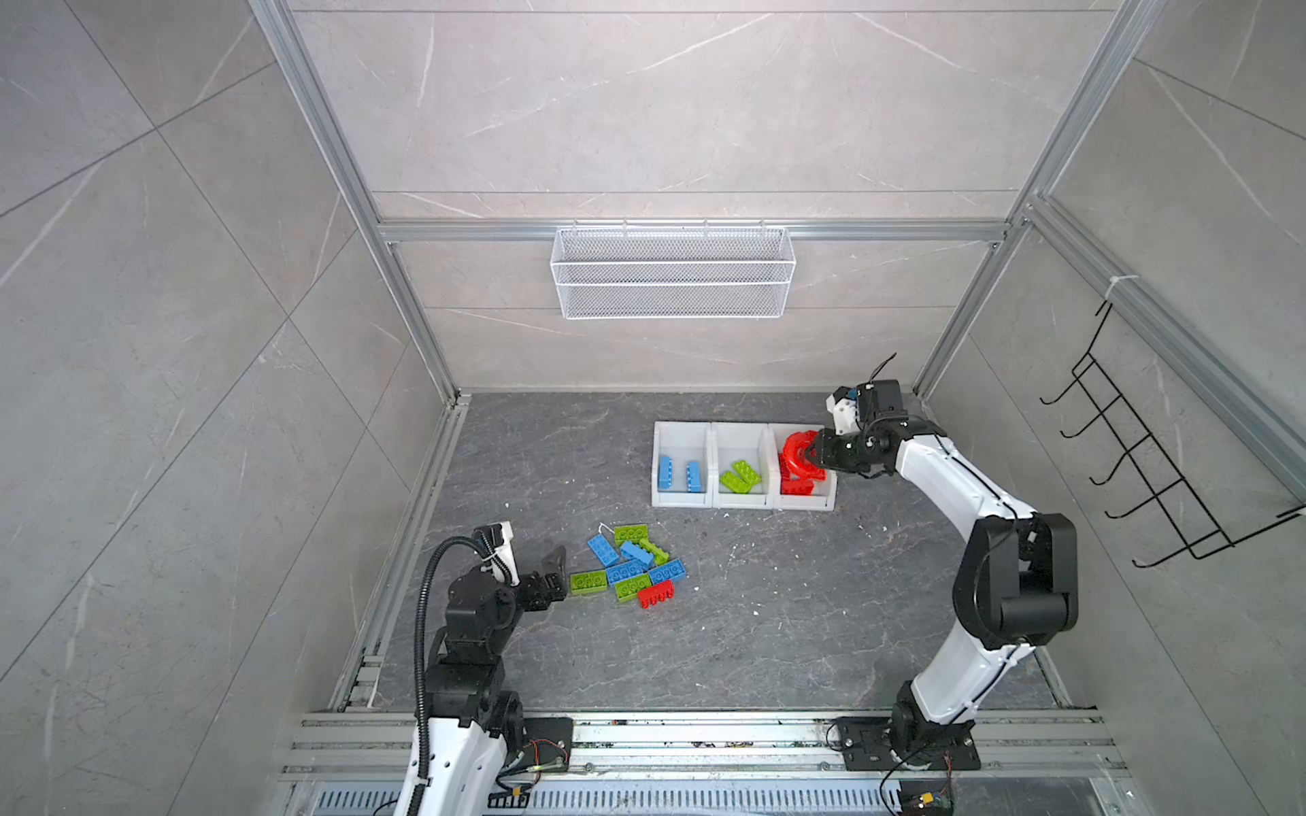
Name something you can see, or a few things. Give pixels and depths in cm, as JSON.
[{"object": "blue lego brick right low", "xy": [694, 477], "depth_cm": 103.1}, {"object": "blue lego brick right upright", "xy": [666, 464], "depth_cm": 105.1}, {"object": "black wire hook rack", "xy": [1136, 445], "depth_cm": 68.9}]
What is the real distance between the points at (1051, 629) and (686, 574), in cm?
54.9
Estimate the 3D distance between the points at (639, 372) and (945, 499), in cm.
79.3
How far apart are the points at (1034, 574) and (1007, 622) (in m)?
0.073
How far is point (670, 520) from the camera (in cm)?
100.4
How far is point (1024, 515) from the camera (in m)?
0.510
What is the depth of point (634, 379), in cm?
126.7
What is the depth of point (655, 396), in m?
1.229
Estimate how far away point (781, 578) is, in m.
0.926
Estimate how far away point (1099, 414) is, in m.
0.755
